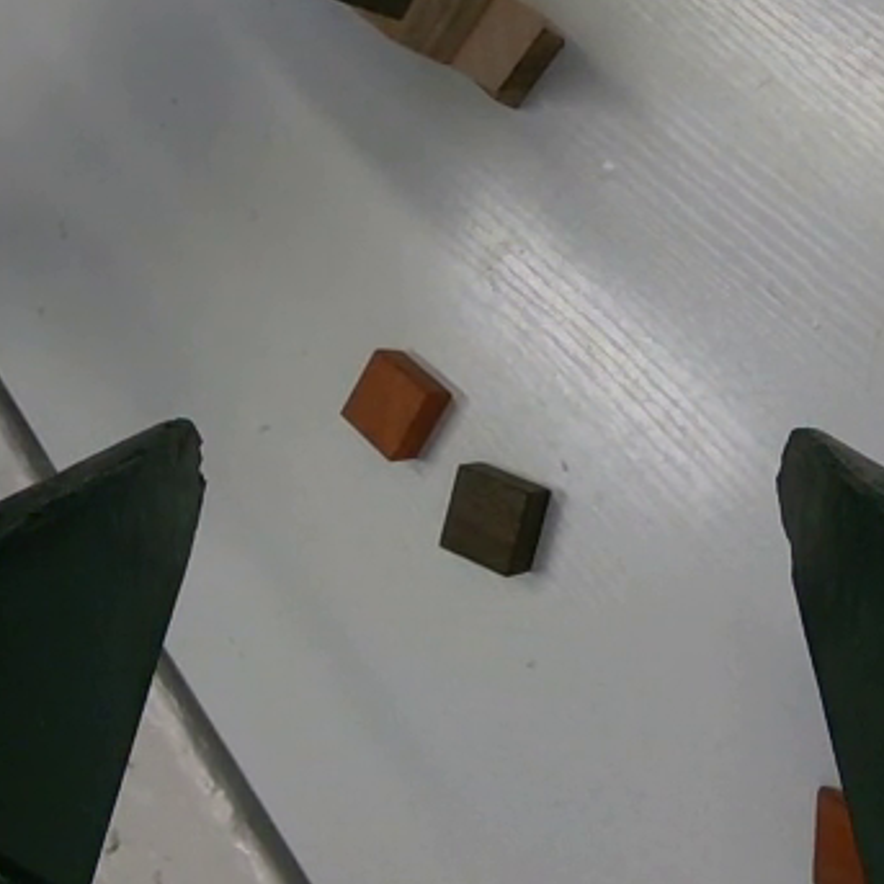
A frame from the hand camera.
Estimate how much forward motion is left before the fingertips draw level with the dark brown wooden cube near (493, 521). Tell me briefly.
Estimated 0.083 m.

